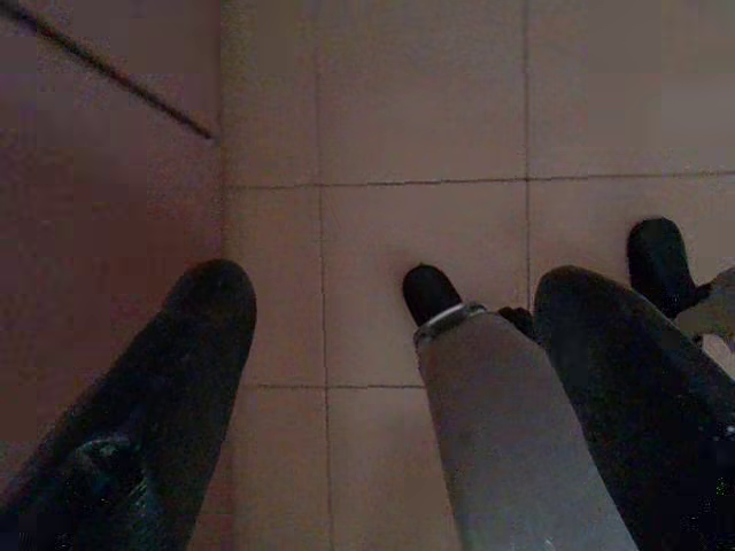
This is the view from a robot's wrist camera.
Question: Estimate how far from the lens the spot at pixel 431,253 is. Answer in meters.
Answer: 0.649 meters or so.

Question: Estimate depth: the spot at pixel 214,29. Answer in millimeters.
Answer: Maybe 596 millimeters.

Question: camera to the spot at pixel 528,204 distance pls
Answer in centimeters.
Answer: The depth is 63.3 centimeters.

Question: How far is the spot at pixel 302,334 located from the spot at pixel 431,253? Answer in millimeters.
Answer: About 216 millimeters, straight-line.

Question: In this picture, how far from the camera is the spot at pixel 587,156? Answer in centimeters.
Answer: Estimated at 62.3 centimeters.

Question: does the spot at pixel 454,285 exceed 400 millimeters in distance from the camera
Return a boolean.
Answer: True

